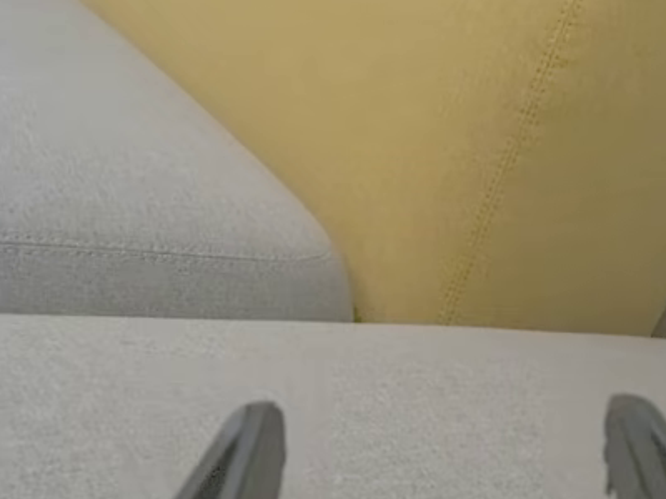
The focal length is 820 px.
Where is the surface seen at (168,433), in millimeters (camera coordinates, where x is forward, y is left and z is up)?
(277, 55, -62)

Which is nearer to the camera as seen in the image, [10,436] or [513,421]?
[10,436]

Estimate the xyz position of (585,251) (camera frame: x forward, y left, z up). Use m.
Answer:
(0.653, -0.206, -0.001)

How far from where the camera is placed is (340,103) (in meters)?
0.740

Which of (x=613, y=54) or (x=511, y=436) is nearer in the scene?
(x=511, y=436)

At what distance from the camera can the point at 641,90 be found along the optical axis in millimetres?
599

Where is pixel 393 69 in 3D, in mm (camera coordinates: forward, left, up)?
(679, -51, 144)

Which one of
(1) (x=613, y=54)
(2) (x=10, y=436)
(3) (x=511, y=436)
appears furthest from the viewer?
(1) (x=613, y=54)

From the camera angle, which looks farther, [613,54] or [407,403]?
[613,54]

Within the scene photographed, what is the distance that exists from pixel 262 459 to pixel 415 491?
0.650 feet

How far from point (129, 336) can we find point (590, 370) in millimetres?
257

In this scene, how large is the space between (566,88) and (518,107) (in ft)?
0.118

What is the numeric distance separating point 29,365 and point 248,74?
619 mm

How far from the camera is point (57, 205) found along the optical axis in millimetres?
522

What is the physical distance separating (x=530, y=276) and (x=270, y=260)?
207 millimetres

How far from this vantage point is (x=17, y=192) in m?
0.516

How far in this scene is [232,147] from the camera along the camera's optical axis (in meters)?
0.752

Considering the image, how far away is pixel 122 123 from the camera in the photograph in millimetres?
654

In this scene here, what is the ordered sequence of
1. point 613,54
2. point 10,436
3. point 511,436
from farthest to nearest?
point 613,54
point 511,436
point 10,436

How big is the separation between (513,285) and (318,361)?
314 mm

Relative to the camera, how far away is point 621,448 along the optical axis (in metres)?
0.091

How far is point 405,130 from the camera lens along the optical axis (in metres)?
0.662

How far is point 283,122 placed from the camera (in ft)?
2.674
